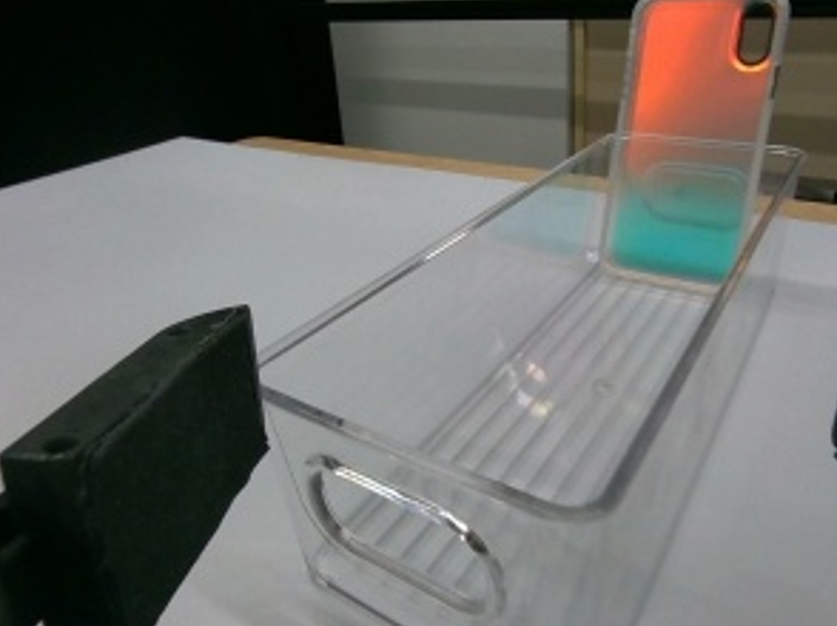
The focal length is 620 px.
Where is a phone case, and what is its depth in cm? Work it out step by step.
Location: (707, 35)
Edge pixels: (619, 118), (765, 138)
Size in the image = sqrt((765 - 619)^2 + (138 - 118)^2) = 147 px
Actual size ≈ 7.4 cm
Distance = focal length * actual size / size in the image = 620 * 7.4 / 147 = 31.2 cm
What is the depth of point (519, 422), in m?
0.24
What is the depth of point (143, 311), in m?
0.34
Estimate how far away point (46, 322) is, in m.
0.34
